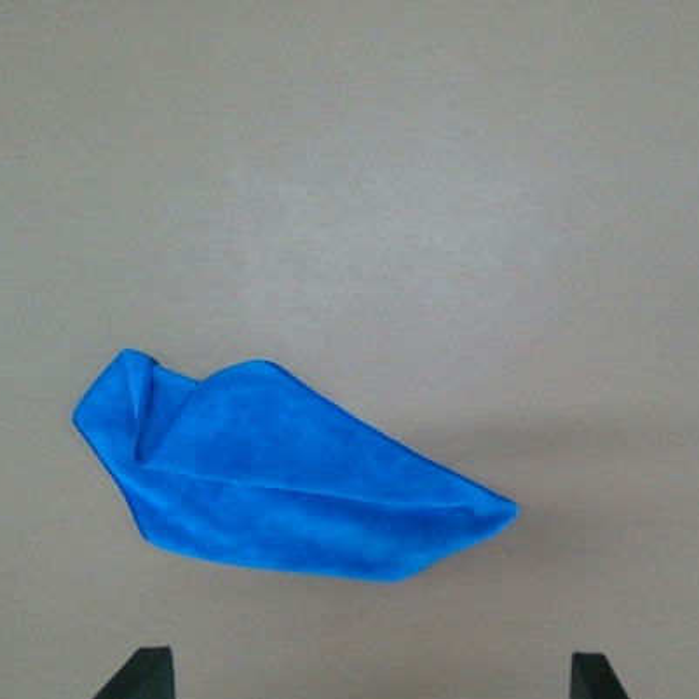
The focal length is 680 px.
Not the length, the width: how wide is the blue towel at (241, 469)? 16 cm
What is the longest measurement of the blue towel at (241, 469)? 32 cm
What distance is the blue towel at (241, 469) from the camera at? 55 cm
